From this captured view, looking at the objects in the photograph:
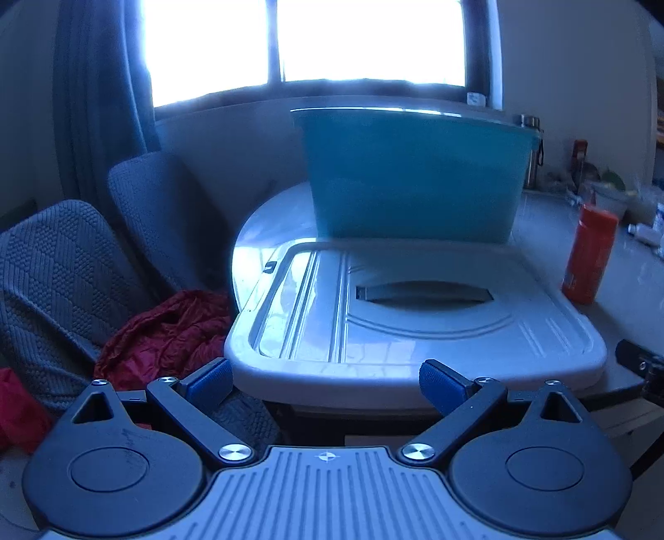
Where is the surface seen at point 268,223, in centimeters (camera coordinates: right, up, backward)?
(-9.8, 11.0, -50.3)

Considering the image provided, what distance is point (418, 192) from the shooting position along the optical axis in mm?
344

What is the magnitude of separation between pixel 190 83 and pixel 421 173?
1.07 metres

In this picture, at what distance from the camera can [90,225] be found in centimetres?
52.2

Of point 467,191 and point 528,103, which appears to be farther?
point 528,103

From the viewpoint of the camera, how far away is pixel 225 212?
3.330 feet

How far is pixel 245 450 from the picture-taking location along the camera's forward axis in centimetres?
6.2

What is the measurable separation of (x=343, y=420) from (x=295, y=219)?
1.247 feet

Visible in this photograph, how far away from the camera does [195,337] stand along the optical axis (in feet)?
2.02

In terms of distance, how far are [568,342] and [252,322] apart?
0.27 m

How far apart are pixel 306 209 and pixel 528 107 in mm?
823

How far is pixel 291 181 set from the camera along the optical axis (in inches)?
37.34

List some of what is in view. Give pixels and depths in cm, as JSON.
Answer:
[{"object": "white lid", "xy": [415, 316], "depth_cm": 25.2}, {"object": "big blue bin", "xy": [415, 179], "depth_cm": 33.4}]

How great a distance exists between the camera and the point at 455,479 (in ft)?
0.16

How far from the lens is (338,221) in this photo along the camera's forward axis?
0.38 meters

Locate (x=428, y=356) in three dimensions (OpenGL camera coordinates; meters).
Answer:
(0.071, -0.047, -0.210)

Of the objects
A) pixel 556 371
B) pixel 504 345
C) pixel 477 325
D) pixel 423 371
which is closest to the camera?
pixel 423 371

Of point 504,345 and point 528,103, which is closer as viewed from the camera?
point 504,345
